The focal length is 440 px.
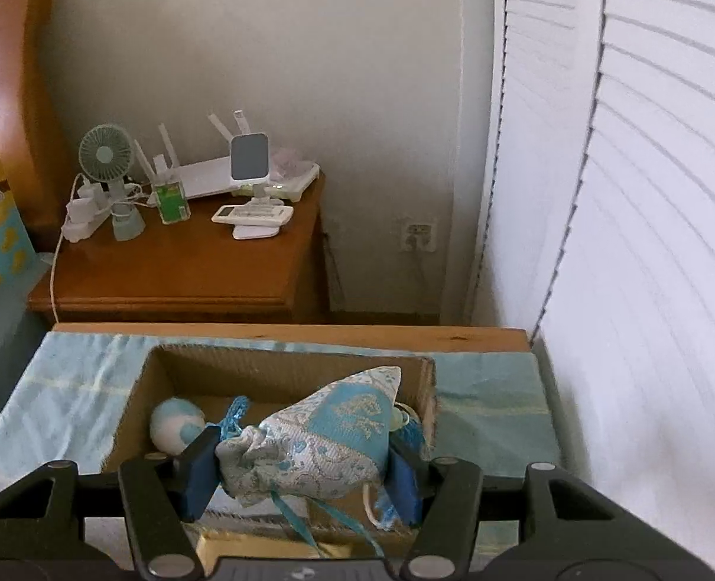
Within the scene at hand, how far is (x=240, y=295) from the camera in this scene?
582 mm

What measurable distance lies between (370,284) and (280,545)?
2.934 ft

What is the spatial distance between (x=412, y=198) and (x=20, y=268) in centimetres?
84.5

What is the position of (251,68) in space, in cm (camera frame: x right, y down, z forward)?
(-19.2, -43.8, 76.2)

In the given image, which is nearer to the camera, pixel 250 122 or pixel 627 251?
pixel 627 251

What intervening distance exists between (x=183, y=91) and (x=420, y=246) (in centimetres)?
62.5

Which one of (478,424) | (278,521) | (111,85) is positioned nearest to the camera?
(278,521)

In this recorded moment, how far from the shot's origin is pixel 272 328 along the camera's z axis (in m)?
0.449

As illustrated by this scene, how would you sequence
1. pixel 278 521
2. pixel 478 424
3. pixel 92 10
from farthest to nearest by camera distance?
pixel 92 10 → pixel 478 424 → pixel 278 521

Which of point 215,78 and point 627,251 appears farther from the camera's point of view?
point 215,78

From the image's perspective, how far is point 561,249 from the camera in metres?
0.398

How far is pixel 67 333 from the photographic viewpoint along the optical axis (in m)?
0.453

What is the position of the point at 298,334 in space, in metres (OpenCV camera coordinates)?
(-0.060, 0.044, 0.439)

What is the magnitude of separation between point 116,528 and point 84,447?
0.098 metres

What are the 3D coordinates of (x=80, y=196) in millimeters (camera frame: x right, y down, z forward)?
(-536, -201, 728)

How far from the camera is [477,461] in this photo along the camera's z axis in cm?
32.3

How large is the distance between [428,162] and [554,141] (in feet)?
1.399

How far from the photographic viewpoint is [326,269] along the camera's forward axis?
3.497 ft

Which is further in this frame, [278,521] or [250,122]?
[250,122]

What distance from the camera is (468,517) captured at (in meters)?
0.070

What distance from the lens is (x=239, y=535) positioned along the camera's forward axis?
0.751ft

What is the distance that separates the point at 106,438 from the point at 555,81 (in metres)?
0.623

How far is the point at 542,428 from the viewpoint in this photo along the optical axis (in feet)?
1.139
